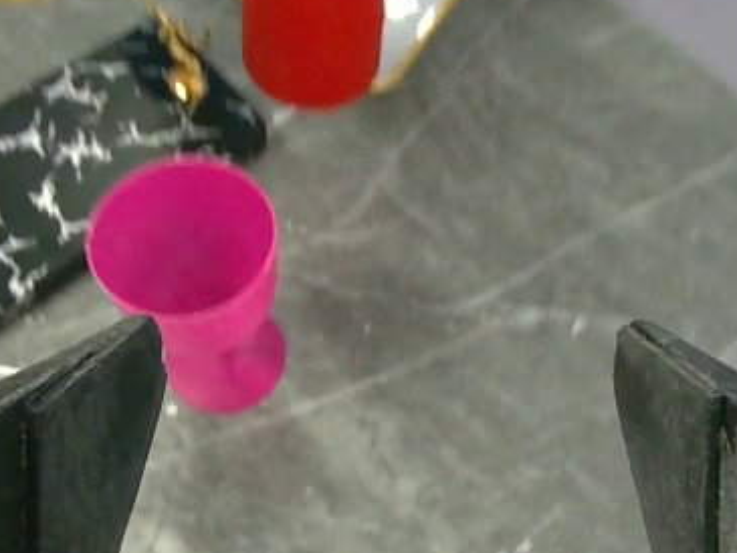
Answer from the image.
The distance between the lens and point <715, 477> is 10.1 cm.
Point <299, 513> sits 47.3 cm from the camera.
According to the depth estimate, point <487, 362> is 51.6 cm from the camera.
